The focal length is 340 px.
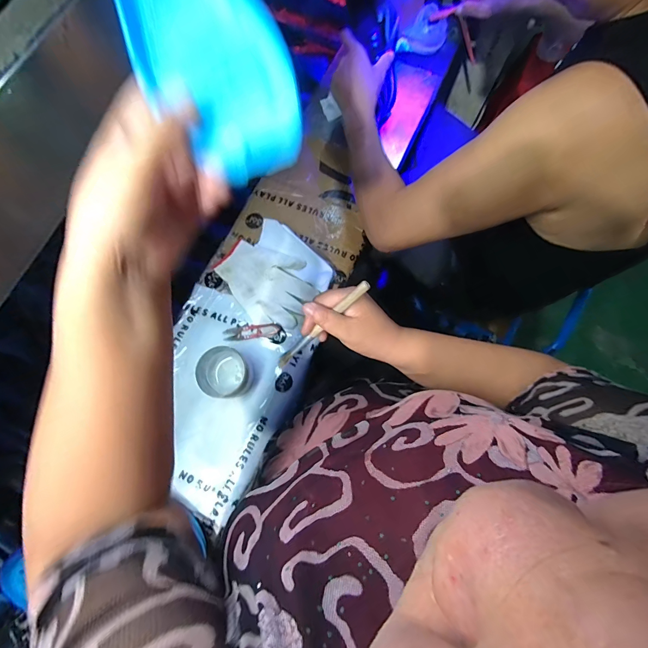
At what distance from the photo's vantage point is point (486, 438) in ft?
0.844

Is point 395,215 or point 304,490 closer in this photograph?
point 304,490

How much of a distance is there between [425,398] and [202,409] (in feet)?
1.329

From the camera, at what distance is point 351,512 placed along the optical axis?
0.239 meters

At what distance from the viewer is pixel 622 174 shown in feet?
1.158

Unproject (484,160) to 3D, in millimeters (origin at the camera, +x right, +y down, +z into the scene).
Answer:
(189, -192, 397)

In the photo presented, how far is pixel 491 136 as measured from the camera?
1.245 ft

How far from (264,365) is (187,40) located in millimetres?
459

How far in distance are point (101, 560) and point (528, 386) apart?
40.8cm

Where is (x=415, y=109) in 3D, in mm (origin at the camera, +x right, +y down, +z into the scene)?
(198, -466, 735)

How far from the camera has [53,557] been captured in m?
0.223

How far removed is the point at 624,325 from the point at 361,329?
1996 millimetres

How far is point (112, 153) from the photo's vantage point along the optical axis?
0.216 meters

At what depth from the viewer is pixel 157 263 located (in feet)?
0.760

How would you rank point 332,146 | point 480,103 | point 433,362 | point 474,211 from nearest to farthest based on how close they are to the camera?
1. point 433,362
2. point 474,211
3. point 332,146
4. point 480,103

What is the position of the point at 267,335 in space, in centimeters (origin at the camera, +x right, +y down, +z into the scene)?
(-10.2, 2.1, 60.6)

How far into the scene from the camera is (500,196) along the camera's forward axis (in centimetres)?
41.9

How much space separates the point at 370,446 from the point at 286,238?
1.462 ft

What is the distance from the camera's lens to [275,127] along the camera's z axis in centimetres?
21.6

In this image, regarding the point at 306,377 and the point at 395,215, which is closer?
the point at 395,215

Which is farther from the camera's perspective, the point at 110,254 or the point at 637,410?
the point at 637,410

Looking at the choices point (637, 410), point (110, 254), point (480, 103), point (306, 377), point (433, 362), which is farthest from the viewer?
point (480, 103)

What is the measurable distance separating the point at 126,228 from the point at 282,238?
43.8 centimetres
